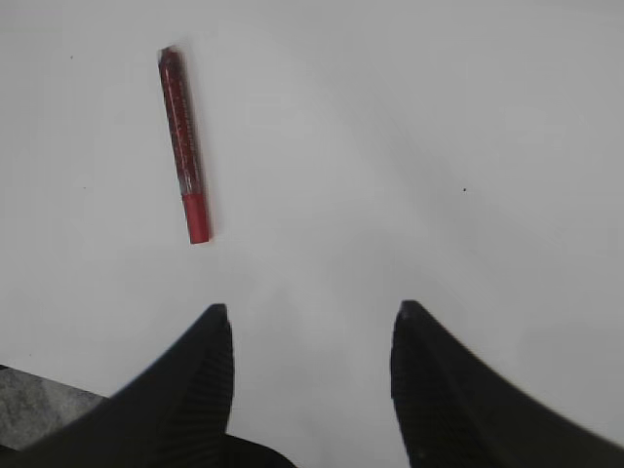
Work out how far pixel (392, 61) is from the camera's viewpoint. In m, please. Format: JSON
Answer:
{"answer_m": 0.294}
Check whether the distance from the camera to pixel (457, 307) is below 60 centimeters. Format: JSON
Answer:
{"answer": true}
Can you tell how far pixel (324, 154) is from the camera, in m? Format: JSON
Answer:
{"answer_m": 0.307}
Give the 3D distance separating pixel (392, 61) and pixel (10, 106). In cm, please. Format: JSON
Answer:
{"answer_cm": 27.6}
